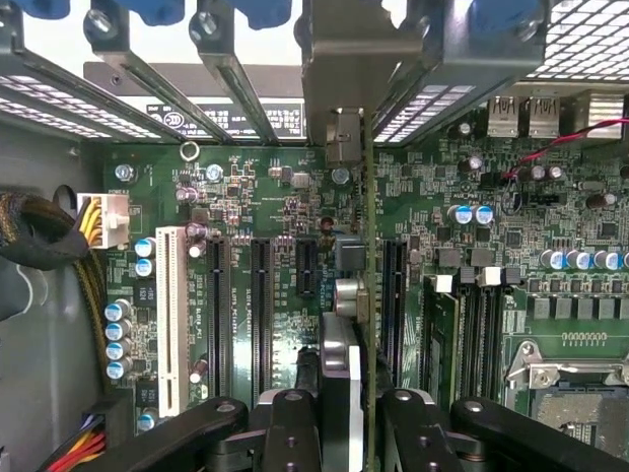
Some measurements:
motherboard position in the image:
(247, 195)
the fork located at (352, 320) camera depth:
No fork visible.
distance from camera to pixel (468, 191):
7.3 in.
